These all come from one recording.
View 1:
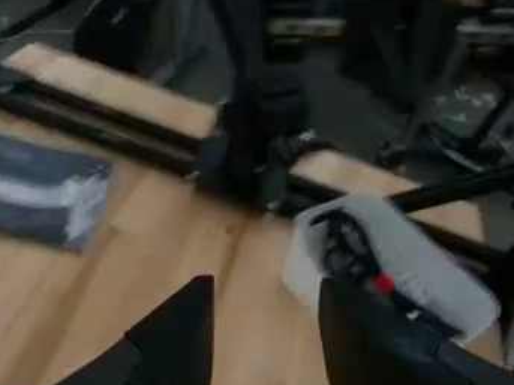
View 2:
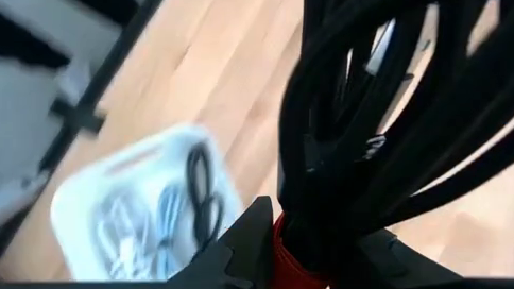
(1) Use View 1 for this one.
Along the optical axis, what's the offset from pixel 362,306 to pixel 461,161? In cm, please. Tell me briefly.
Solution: by 247.0 cm
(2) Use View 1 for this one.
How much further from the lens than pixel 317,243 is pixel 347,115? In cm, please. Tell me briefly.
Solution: 217.9 cm more distance.
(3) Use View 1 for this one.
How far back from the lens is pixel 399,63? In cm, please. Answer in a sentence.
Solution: The camera is 31.9 cm from pixel 399,63.
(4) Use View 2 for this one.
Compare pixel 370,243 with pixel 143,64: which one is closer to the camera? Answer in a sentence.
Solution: It looks like pixel 370,243 is nearer.
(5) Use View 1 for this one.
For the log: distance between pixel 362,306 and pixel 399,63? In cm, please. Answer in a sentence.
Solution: My estimate is 26.2 cm.
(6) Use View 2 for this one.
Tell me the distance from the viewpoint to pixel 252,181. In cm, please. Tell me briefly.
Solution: About 34.2 cm.
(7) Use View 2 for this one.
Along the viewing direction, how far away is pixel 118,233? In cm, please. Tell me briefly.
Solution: Roughly 30.2 cm from the viewpoint.
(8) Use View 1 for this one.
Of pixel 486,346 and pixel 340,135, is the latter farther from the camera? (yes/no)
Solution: yes
